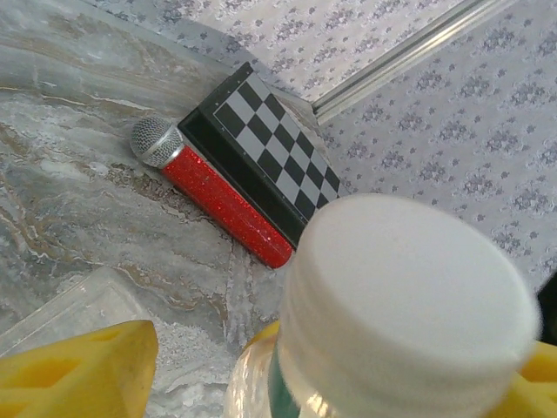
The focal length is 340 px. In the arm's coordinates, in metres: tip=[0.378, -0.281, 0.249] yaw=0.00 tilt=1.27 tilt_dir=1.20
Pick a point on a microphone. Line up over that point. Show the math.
Microphone: pixel (157, 144)
Spot straight below the gripper: (16, 409)
Offset right in the image ~ 0.014 m
Offset up in the image ~ 0.219 m
Image right, in the arm's axes = (cos(yaw), sin(yaw)) = (cos(0.00), sin(0.00)) = (1.000, 0.000)
Image up, in the arm's axes = (-sin(yaw), cos(yaw)) = (0.000, 1.000)
Move = offset right * image right + offset up * image up = 0.014 * (1.000, 0.000) + 0.219 * (0.000, 1.000) = (0.014, 0.219) m
Target = tip + move = (0.378, -0.281) + (0.014, 0.219) = (0.392, -0.062) m
Length of the move = sqrt(0.014**2 + 0.219**2) = 0.219 m
Already lined up (within 0.02 m)? 0.219 >= 0.02, so no
